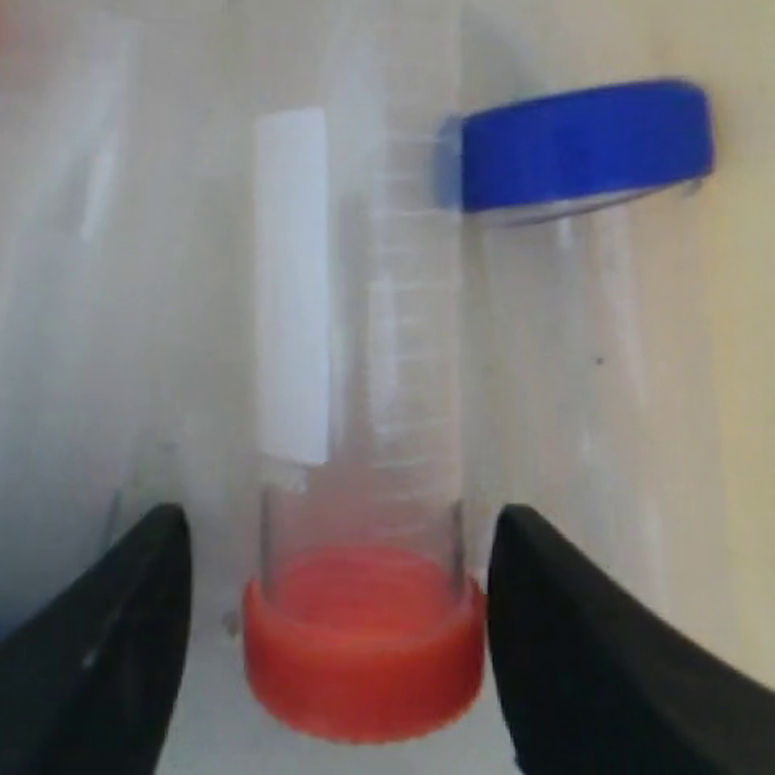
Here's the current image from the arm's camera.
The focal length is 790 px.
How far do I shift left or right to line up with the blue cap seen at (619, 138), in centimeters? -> Around 4 centimeters to the right.
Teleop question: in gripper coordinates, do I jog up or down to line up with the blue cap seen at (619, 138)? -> Go up.
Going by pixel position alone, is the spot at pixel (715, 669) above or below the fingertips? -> In the image, the spot at pixel (715, 669) is below the fingertips.
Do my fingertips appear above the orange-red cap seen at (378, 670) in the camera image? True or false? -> True.
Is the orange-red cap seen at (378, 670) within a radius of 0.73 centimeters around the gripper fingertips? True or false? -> false
